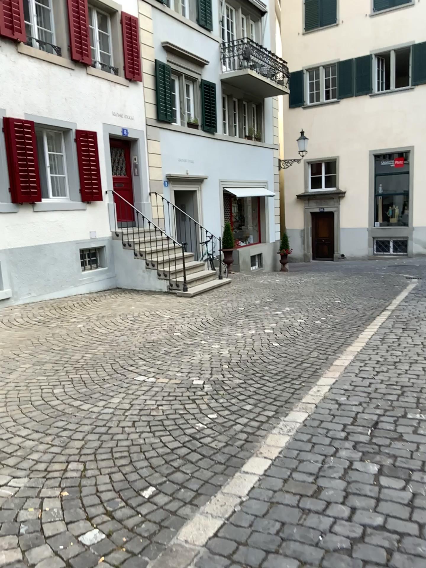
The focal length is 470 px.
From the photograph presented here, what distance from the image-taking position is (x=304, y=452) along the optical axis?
9.26ft

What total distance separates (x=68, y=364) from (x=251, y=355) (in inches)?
72.5

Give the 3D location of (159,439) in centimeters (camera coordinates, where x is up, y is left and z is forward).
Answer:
(-102, 35, 306)

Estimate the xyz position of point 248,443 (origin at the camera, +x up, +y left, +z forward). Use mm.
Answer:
(-1021, -219, 2982)

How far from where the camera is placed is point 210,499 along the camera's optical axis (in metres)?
2.37

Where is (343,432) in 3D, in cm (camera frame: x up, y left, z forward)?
(-98, -85, 307)

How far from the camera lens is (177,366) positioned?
463 centimetres

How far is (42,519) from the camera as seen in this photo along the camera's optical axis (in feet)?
7.21

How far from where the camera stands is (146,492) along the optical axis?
7.98ft

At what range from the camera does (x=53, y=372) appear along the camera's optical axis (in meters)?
4.38

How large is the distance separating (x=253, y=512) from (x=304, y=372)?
2.22 meters

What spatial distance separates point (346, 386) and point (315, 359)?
31.0 inches

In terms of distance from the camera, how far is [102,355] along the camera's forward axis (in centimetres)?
496

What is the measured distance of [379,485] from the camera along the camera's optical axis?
2422 millimetres

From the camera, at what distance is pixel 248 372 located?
173 inches

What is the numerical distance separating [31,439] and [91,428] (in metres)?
0.39

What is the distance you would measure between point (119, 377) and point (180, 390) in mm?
655
